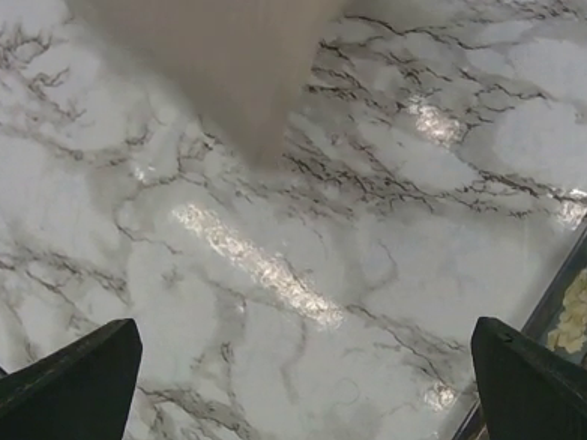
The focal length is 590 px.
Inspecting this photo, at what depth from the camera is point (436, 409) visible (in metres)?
0.332

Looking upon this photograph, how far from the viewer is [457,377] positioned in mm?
328

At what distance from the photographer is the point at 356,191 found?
34.9cm

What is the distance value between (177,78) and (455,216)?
198 mm

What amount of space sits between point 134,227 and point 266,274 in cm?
10.1

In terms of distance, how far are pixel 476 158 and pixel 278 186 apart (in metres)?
0.119

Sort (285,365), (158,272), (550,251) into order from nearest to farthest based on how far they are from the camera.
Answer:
(550,251), (285,365), (158,272)

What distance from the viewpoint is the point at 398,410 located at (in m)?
0.340

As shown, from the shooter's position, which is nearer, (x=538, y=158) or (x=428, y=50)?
(x=538, y=158)

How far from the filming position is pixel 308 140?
36.0 cm

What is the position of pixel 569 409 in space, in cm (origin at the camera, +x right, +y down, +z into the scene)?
(4.2, 2.9, 8.6)

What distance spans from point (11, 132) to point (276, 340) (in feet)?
0.815

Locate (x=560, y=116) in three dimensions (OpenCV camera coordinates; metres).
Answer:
(0.143, -0.055, 0.310)

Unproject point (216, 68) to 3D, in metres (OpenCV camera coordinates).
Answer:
(-0.048, -0.095, 0.381)

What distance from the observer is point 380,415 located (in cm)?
34.4

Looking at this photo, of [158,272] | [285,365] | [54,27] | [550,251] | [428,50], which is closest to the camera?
[550,251]

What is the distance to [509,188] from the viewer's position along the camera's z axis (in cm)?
31.9

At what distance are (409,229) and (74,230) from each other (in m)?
0.235

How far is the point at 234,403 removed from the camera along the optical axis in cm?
37.8

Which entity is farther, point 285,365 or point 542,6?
point 285,365

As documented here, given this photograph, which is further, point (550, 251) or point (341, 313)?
point (341, 313)

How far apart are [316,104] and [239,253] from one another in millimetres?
104

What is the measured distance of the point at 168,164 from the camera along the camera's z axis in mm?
394
